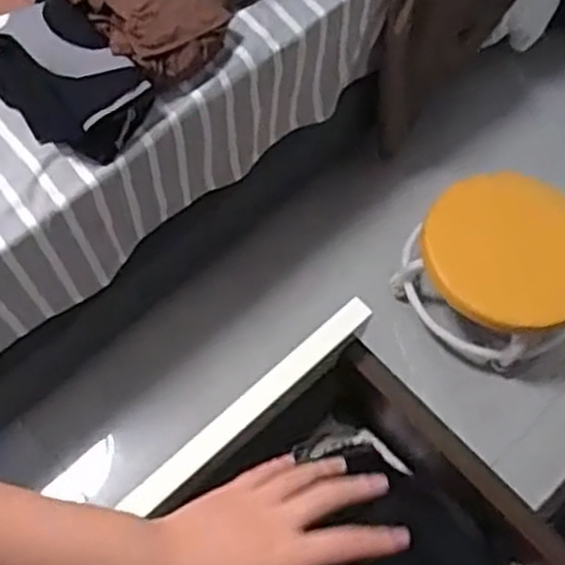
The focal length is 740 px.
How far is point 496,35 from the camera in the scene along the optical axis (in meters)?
1.447

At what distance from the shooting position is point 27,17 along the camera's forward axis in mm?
875

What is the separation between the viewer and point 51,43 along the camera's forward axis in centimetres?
86.0

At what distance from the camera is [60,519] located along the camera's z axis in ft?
1.244

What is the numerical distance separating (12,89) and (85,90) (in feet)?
0.432

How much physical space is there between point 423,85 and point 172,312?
646 mm

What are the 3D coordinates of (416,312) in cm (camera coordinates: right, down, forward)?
(21.5, 4.6, 128.2)

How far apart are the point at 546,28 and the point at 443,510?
1.152 m

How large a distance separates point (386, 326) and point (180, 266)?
0.369 m

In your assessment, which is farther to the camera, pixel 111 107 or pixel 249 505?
pixel 111 107

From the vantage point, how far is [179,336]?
48.27 inches

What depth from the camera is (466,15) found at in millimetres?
1288

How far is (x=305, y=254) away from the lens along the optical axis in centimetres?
126.5

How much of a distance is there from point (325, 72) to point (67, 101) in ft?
1.315

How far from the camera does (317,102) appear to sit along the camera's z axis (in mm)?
1117

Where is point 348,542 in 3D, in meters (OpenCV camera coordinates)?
(0.035, 0.147, 0.454)

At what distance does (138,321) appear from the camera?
120.8 cm

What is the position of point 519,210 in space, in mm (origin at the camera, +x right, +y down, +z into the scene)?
(356, -114, 1186)

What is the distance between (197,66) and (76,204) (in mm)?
233
